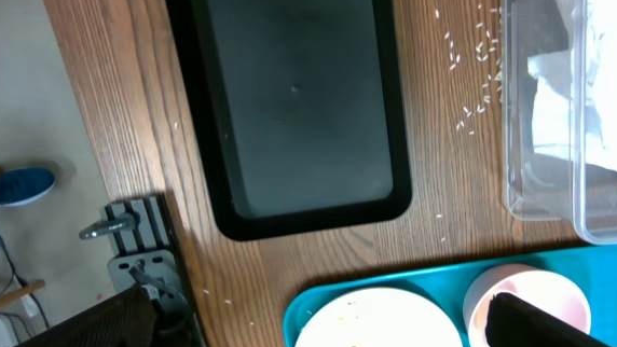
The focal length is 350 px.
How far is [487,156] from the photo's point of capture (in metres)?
0.353

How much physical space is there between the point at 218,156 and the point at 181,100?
0.065 meters

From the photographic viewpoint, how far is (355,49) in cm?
33.8

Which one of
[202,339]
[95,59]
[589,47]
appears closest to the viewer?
[589,47]

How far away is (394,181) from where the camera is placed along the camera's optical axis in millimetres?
360

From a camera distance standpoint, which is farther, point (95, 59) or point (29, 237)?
point (29, 237)

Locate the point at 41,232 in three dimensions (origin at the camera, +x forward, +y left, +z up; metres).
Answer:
(1.333, 1.000, -0.221)

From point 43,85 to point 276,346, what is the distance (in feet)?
4.303

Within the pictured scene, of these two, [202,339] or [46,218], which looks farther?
[46,218]

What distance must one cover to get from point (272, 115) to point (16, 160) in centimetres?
137.8

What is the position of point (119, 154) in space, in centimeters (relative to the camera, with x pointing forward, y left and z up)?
(36.5, 19.3, 1.9)

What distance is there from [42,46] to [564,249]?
153.5 centimetres

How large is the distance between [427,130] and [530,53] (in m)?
0.113

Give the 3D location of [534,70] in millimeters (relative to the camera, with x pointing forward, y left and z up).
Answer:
(313, -207, 94)

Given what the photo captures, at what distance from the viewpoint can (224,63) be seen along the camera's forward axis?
13.57 inches

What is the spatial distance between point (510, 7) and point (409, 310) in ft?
1.050

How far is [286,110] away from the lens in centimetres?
35.1

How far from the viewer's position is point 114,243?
1.186 ft

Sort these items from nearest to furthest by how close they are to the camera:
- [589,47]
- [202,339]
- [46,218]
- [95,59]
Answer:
1. [589,47]
2. [95,59]
3. [202,339]
4. [46,218]

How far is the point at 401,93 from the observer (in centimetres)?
34.2

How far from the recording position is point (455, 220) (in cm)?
36.5

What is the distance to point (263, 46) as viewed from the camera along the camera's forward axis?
0.341 metres

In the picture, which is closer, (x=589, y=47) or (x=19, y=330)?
(x=589, y=47)
